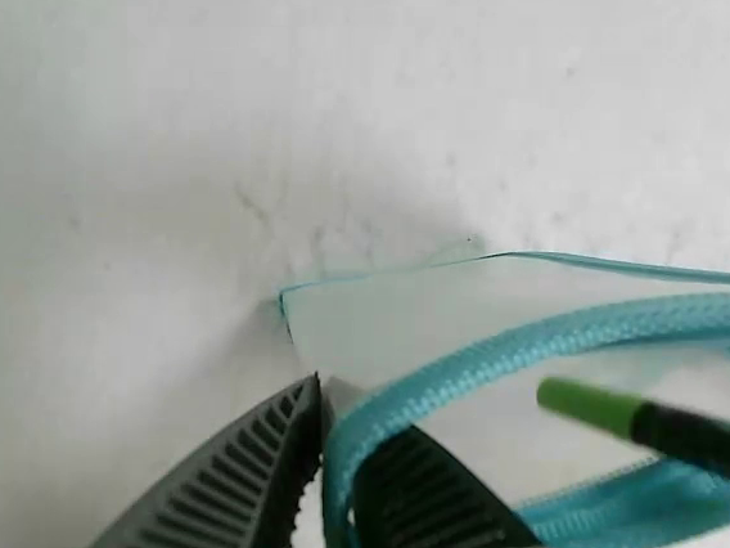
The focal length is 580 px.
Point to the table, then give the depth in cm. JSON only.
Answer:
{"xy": [98, 158], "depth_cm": 30.6}

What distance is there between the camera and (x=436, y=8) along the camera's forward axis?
1.088 feet

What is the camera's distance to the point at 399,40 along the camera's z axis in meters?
0.327

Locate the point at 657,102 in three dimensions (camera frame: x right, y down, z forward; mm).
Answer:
(161, -95, 325)

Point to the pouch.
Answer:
(405, 305)

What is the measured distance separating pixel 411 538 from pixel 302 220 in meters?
0.234

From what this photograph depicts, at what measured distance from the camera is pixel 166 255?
29.8 centimetres

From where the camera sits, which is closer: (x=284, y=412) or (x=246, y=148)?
(x=284, y=412)

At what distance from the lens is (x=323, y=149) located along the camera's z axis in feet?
1.025

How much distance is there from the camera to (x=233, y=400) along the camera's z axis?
0.287m

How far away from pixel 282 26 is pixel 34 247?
0.178 m

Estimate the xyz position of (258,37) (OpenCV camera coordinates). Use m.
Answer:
(-0.059, -0.131, 0.324)

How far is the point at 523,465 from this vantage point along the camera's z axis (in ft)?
0.945

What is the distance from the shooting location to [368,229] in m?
0.306

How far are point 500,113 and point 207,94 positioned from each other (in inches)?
6.32

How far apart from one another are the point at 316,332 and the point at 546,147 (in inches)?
6.30

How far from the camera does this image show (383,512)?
9.2cm
